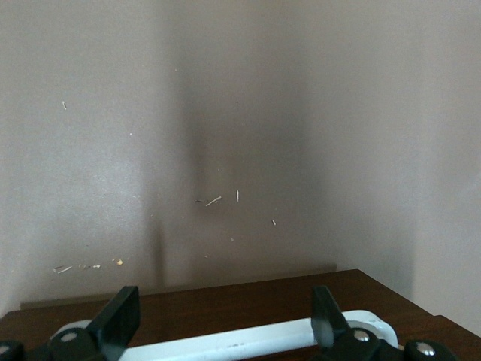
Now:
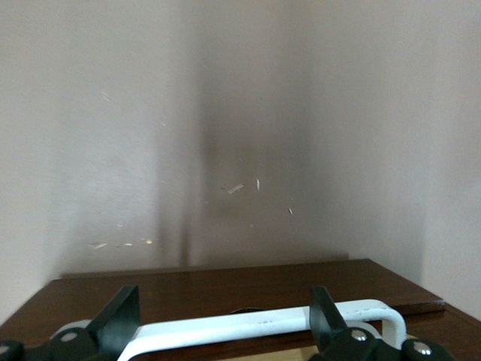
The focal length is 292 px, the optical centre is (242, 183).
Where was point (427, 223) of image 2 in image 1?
[417, 229]
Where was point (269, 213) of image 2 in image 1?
[251, 226]
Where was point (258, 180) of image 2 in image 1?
[237, 190]
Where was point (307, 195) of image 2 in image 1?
[292, 205]
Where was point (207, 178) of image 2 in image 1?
[182, 191]
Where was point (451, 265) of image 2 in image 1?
[442, 271]
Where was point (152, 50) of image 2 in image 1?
[115, 50]
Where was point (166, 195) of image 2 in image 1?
[137, 210]
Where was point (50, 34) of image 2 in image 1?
out of view
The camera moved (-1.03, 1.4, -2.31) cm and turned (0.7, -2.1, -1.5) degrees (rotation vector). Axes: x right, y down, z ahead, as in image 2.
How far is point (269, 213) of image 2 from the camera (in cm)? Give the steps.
Match in image 1: (251, 226)
Lens distortion: small
Corrected for the turn = (251, 226) rotated by (-0.7, 2.1, 1.5) degrees = (261, 230)
Disparity in y = 230 - 213 = 17 px
Pixels from centre = 230 - 183 = 47 px
Depth = (focal length * move down - pixels from centre * move ahead) / disparity = (292 * 1.4 - 47 * (-2.31)) / 17 = (408.8 - (-108.57)) / 17 = 517.37 / 17 = 30.4 cm
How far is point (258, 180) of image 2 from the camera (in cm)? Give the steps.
Match in image 1: (237, 190)
Lens distortion: small
Corrected for the turn = (237, 190) rotated by (-0.7, 2.1, 1.5) degrees = (247, 194)
Disparity in y = 194 - 180 = 14 px
Pixels from centre = 194 - 183 = 11 px
Depth = (focal length * move down - pixels from centre * move ahead) / disparity = (292 * 1.4 - 11 * (-2.31)) / 14 = (408.8 - (-25.41)) / 14 = 434.21 / 14 = 31.0 cm
